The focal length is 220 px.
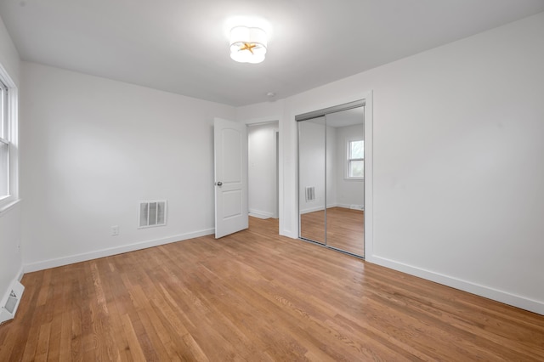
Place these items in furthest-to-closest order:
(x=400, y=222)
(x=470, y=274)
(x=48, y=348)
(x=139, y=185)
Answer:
(x=139, y=185)
(x=400, y=222)
(x=470, y=274)
(x=48, y=348)

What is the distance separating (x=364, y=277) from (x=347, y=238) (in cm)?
114

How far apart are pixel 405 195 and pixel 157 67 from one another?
3.33 meters

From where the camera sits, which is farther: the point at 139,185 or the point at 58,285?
the point at 139,185

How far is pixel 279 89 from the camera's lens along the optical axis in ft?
11.4

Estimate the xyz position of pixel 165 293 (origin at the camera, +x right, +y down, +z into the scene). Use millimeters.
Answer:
(-1037, 1095, 2166)

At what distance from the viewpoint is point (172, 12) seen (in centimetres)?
176

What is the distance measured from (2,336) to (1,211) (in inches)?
36.8

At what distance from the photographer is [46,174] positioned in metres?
2.69

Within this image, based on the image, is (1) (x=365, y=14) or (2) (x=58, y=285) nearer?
(1) (x=365, y=14)

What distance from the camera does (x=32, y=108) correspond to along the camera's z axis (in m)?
2.61

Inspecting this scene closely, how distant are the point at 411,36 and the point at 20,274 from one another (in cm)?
470

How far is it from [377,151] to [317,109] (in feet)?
3.78

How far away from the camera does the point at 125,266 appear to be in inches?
109

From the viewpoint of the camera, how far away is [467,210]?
7.14 ft

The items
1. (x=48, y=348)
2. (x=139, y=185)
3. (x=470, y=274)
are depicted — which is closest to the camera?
(x=48, y=348)

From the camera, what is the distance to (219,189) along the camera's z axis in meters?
3.86

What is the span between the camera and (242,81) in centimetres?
315

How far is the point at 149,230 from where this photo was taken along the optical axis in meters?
3.48

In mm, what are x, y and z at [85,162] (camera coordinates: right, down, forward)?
(-2444, -239, 2918)

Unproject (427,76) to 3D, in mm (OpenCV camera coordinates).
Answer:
(1664, -1120, 2377)

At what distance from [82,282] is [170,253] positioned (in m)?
1.01

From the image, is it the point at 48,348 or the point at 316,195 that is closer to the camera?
the point at 48,348
